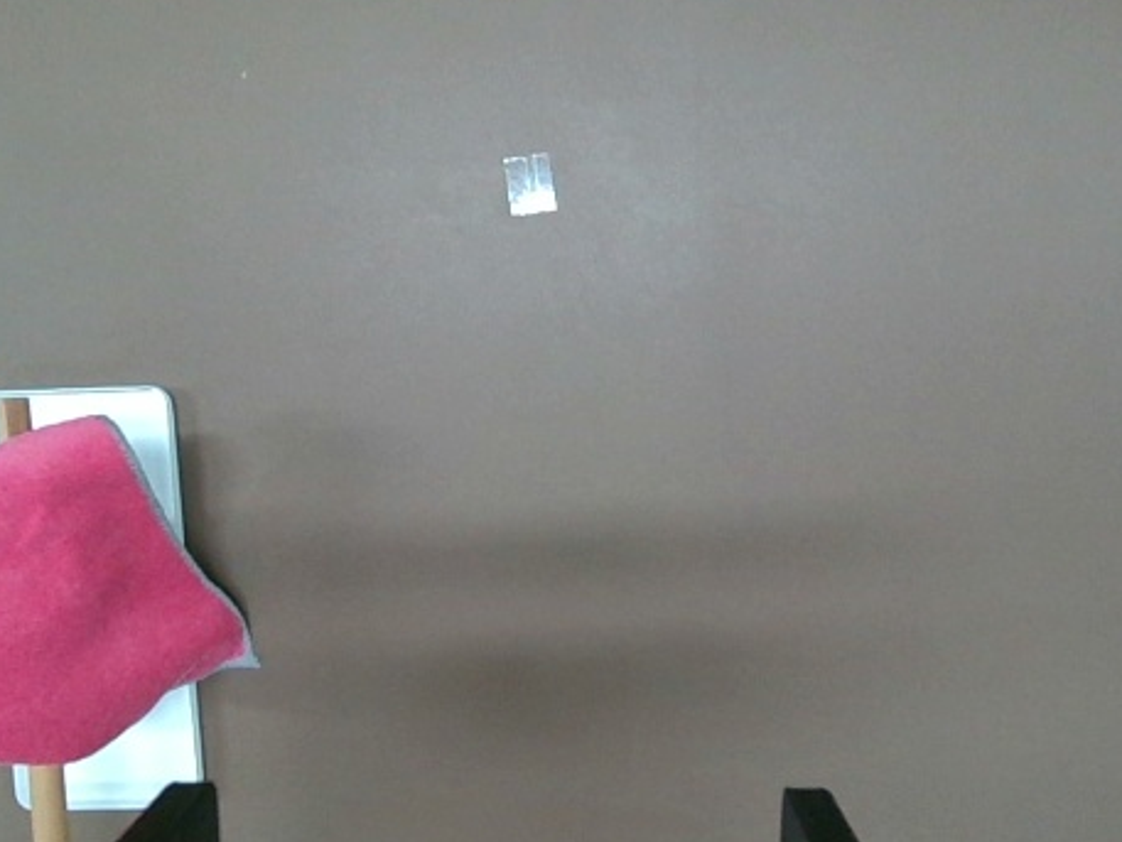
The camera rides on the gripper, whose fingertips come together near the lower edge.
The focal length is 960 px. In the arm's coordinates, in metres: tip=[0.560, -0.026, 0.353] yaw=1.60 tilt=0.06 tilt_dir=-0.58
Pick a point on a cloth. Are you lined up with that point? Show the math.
Cloth: pixel (6, 595)
Going straight down, the gripper lands at: (570, 467)
Error right in the picture ~ -0.244 m
Error up in the picture ~ -0.035 m
Picture right, in the arm's axes = (cos(yaw), sin(yaw)) = (cos(1.60), sin(1.60)) = (-0.029, 1.000)
Picture up, in the arm's axes = (-sin(yaw), cos(yaw)) = (-1.000, -0.029)
Move = error right * picture right + error up * picture up = -0.244 * (-0.029, 1.000) + (-0.035) * (-1.000, -0.029) = (0.042, -0.243) m
New position = tip + move = (0.560, -0.026) + (0.042, -0.243) = (0.602, -0.269) m
Distance to move = sqrt(0.042**2 + (-0.243)**2) = 0.247 m
Lined up (within 0.02 m)? 0.247 >= 0.02, so no
